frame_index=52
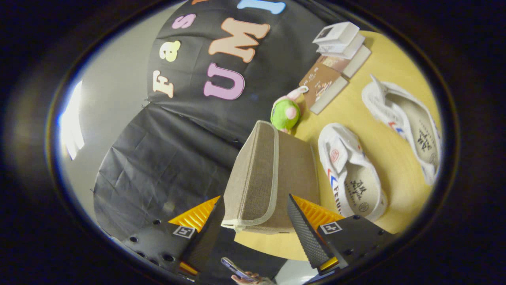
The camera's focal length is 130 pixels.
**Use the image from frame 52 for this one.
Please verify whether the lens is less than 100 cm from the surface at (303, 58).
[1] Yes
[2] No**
[1] Yes

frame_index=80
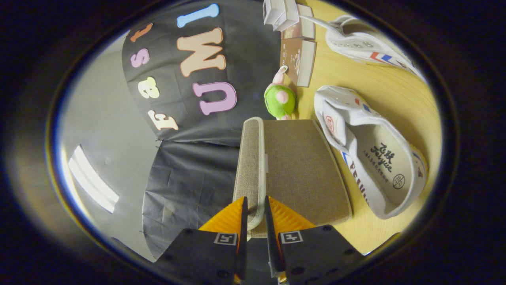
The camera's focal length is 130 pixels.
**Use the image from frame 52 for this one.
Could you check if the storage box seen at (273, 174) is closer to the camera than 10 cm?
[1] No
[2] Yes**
[1] No

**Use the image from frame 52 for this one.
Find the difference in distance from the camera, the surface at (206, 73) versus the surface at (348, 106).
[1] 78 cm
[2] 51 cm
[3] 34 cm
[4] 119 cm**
[2] 51 cm

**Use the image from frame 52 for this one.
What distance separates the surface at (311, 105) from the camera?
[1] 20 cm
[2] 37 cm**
[2] 37 cm

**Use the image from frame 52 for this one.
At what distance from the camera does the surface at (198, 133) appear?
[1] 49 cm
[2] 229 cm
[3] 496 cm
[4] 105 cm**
[4] 105 cm

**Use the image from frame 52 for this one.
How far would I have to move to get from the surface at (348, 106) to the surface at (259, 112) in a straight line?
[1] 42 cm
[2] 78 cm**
[2] 78 cm

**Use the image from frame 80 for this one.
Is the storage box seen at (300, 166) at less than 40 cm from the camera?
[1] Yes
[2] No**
[1] Yes

